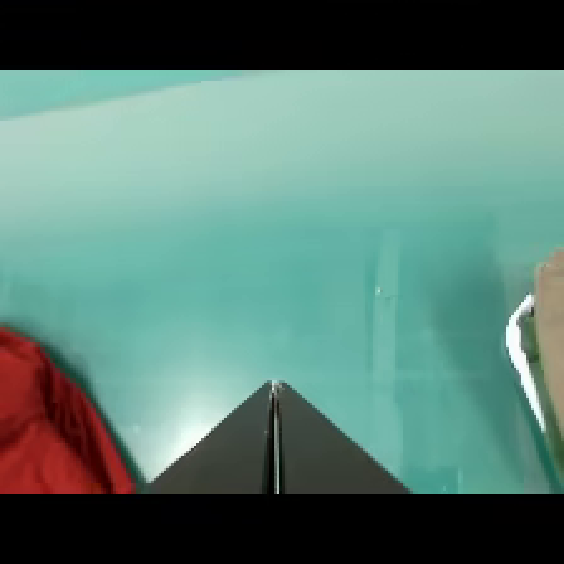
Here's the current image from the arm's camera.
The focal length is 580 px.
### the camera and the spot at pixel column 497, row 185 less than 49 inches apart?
yes

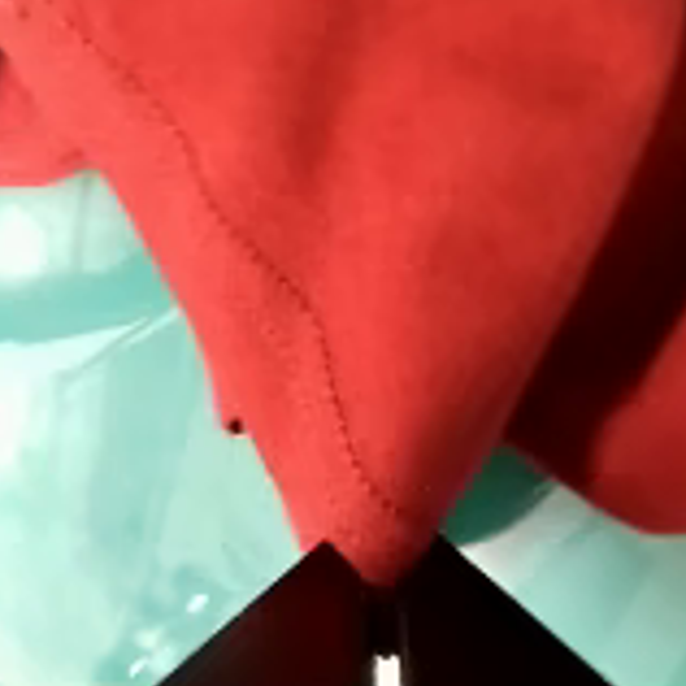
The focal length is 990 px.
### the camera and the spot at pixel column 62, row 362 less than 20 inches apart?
yes

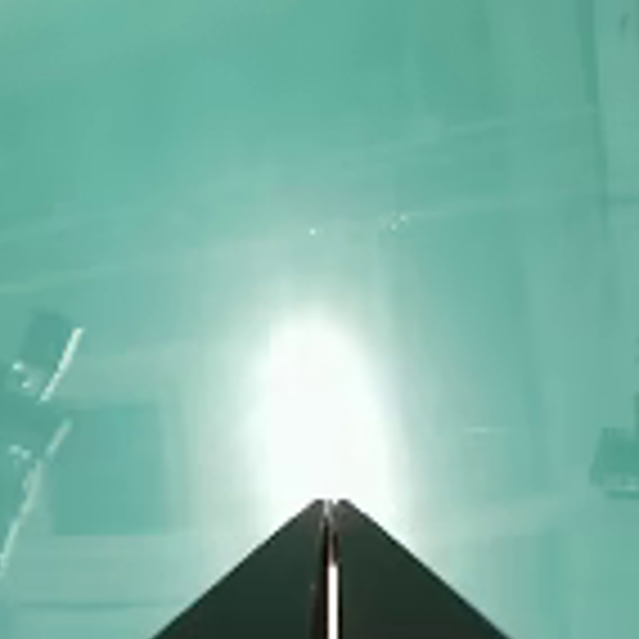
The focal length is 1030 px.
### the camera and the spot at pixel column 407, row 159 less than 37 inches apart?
yes

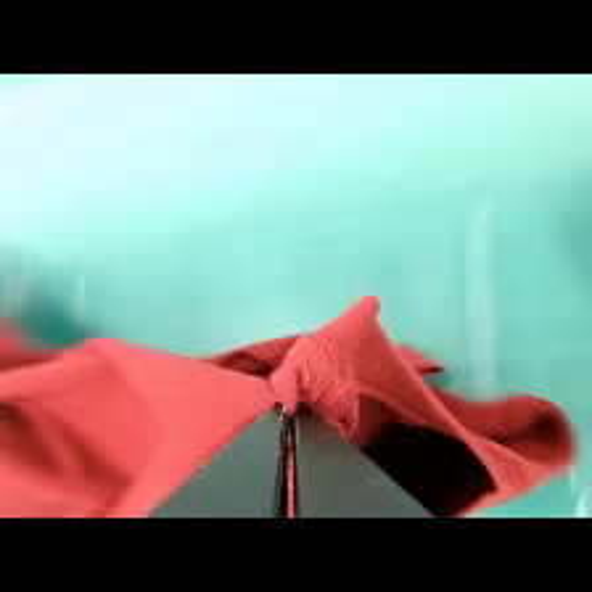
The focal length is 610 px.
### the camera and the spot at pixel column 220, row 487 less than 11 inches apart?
yes

